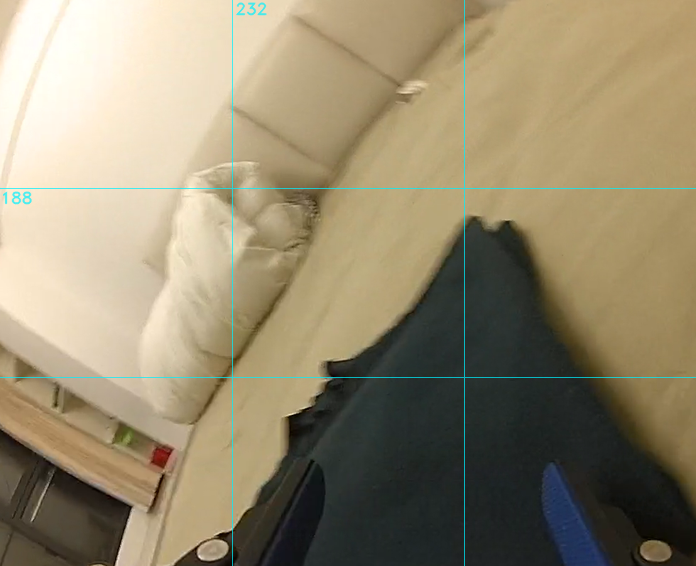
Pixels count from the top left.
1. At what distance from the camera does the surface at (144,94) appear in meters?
It's about 1.81m away.
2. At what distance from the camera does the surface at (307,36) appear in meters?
Around 1.56m.
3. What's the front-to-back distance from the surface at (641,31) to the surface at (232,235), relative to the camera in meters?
Looks like 0.97m.
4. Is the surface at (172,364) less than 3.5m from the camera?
yes
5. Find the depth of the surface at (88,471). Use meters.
The surface at (88,471) sits about 2.30m away.
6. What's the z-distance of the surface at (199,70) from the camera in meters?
About 1.76m from the camera.
